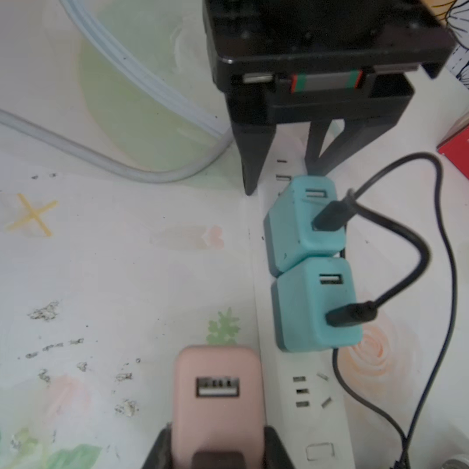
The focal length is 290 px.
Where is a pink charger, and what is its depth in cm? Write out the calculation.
Location: (220, 401)
Edges: (171, 426), (263, 426)
Size in pixels = 263 - 171 = 92 px
True size ~ 2.5 cm
Depth = focal length * true size / size in pixels = 290 * 2.5 / 92 = 7.9 cm
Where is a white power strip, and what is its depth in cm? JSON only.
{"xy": [304, 394], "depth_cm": 15.2}
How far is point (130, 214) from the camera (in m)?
0.197
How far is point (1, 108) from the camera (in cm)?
19.6
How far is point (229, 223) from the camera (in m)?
0.213
